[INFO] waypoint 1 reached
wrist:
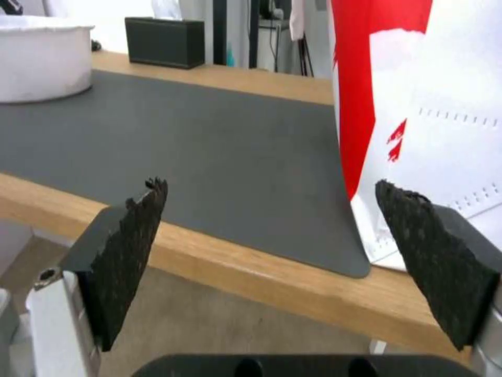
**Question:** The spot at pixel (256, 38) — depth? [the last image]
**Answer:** 147.0 cm.

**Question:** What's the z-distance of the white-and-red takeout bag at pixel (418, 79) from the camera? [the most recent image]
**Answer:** 16.9 cm.

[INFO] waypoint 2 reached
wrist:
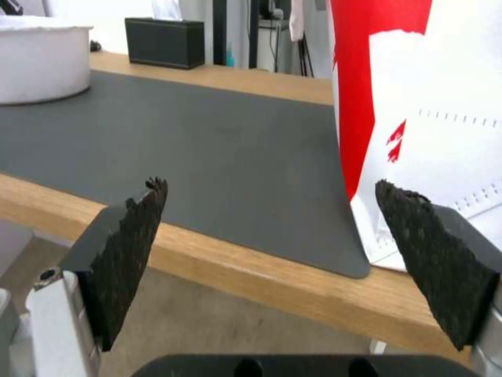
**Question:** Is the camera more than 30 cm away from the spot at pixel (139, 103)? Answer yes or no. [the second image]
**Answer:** Yes.

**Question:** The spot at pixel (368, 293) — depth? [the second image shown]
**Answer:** 19.0 cm.

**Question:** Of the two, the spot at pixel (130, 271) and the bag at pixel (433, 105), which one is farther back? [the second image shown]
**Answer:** The bag at pixel (433, 105).

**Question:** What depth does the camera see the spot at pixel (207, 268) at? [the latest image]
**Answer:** 21.3 cm.

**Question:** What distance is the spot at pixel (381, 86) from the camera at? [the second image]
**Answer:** 18.6 cm.

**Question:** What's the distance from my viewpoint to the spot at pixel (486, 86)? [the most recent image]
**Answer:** 15.6 cm.

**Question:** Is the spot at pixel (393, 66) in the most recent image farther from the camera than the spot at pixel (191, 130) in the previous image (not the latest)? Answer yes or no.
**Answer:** No.

